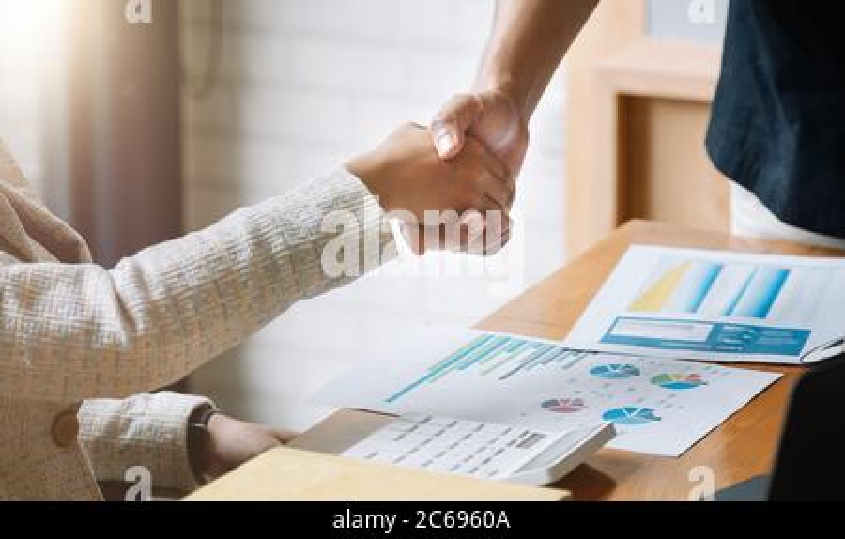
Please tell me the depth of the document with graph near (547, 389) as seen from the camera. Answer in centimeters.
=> approximately 178 centimeters
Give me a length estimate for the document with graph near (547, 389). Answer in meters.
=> approximately 0.31 meters
